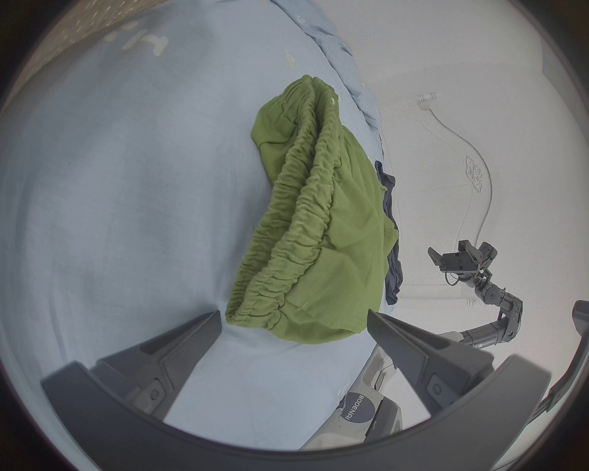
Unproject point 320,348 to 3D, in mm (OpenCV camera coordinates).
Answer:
(29, 127, 155)

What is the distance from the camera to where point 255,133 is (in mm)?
107

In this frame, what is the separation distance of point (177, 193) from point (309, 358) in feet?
0.595

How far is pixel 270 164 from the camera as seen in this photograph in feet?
0.365

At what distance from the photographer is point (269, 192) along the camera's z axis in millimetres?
119

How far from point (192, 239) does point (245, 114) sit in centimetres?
10.2

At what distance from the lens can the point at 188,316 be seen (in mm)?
67

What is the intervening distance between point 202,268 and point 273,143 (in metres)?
0.100

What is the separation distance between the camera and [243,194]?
0.330 feet

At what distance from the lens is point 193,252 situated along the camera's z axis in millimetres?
73

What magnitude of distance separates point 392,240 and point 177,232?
0.334m

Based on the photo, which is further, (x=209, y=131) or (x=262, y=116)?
(x=262, y=116)

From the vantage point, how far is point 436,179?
27.68 inches

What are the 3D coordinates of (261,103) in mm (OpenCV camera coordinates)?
(-30, -119, 116)

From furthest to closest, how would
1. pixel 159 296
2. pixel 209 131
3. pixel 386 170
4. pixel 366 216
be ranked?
1. pixel 386 170
2. pixel 366 216
3. pixel 209 131
4. pixel 159 296

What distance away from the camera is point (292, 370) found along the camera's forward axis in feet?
0.387

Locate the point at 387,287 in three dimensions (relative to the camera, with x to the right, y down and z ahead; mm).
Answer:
(337, 187, 511)

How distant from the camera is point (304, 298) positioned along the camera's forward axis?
91 millimetres

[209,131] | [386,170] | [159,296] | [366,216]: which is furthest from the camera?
[386,170]

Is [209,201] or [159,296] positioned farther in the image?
[209,201]

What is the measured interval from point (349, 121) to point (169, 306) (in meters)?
0.495

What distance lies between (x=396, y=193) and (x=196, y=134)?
42.19 inches

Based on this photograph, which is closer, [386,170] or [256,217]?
[256,217]
